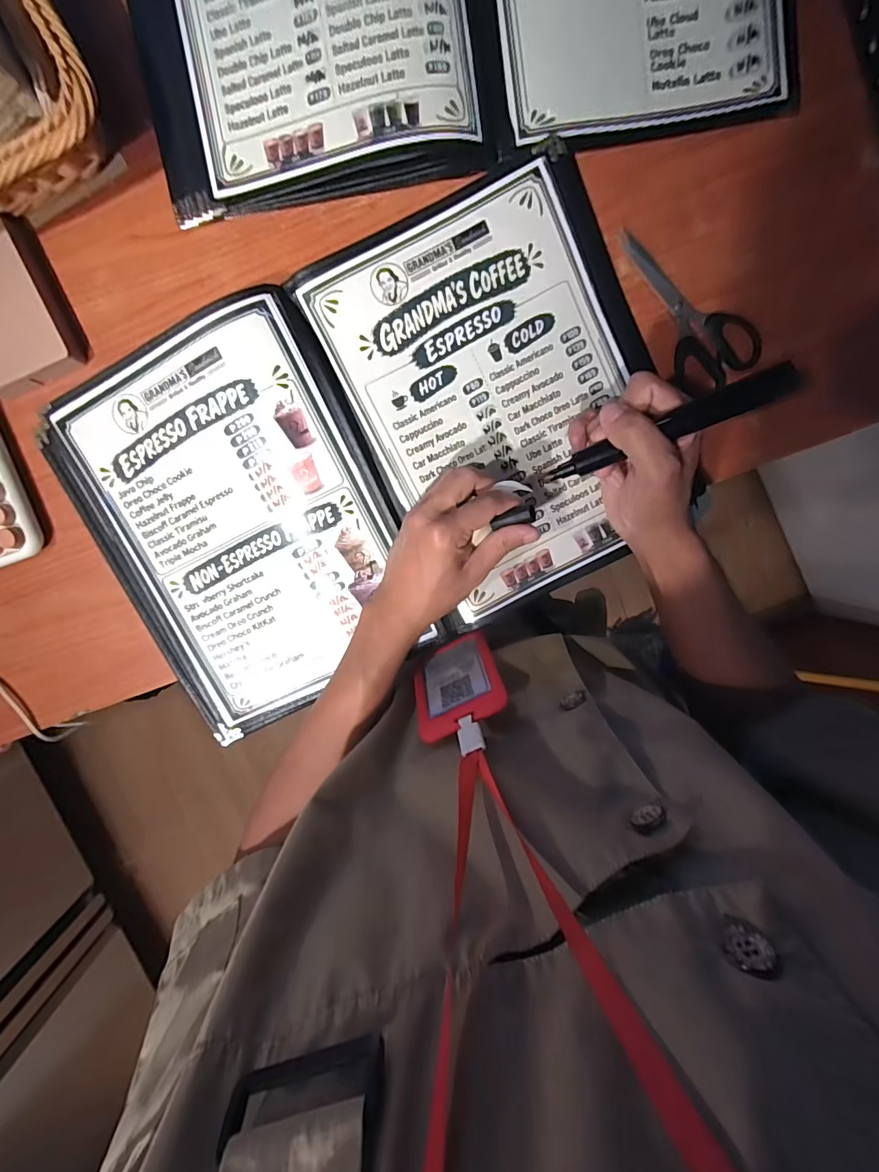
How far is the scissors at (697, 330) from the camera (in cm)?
37.2
